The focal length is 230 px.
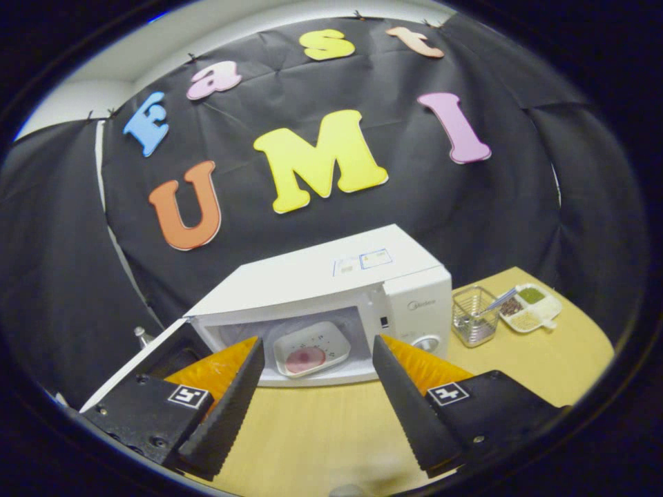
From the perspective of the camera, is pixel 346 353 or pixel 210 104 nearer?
pixel 346 353

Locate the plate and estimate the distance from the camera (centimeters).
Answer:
(310, 348), 41.9 centimeters

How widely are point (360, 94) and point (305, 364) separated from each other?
0.862 m

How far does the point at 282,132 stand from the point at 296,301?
613 mm

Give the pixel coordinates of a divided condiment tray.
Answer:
(528, 306)

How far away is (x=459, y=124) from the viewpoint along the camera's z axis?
0.521 meters

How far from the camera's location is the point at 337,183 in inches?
25.26

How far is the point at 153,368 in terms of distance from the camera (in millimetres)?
174

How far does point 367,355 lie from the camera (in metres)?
0.371

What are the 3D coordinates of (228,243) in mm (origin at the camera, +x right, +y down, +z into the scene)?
(-325, -20, 651)

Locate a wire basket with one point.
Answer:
(476, 314)

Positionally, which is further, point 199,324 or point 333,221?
point 333,221

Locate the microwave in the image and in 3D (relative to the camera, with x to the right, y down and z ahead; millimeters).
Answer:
[335, 283], at (6, 53, 296)

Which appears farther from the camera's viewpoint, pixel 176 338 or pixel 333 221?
pixel 333 221

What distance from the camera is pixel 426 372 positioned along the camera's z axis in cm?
8.8

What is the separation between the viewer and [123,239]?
1.928 ft

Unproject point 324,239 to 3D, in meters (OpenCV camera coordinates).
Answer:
(-0.020, -0.030, 0.680)

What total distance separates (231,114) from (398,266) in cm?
76.9

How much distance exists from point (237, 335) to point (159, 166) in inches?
27.94

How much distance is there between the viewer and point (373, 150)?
60.4cm

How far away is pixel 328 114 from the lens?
0.585m
